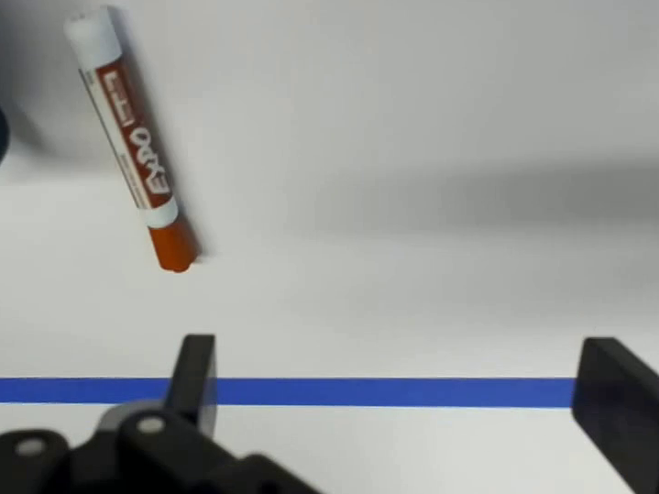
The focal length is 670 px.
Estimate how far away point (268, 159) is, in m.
0.28
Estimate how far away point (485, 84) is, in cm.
24.6
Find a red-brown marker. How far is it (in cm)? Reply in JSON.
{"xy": [120, 108], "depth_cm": 26.6}
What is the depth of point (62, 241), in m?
0.33
